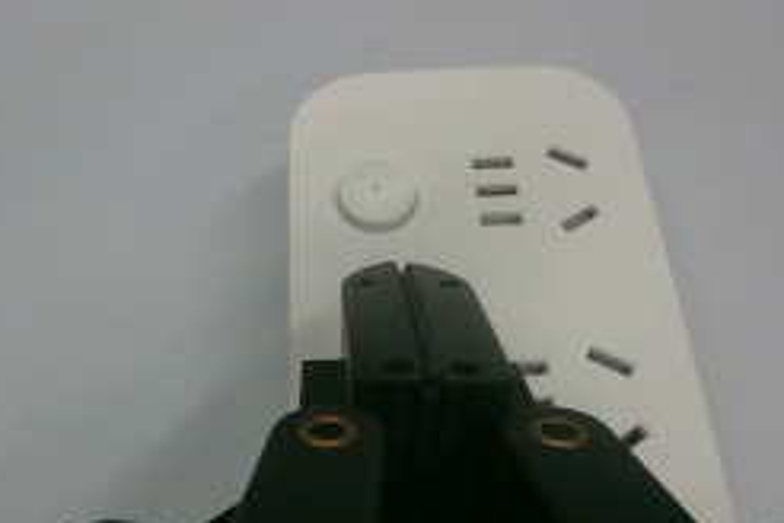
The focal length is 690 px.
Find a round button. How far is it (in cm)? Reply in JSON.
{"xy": [377, 189], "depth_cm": 13.2}
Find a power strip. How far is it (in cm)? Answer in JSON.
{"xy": [466, 170], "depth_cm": 13.4}
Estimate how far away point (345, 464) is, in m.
0.071
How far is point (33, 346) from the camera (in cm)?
15.4
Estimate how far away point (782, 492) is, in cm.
13.7
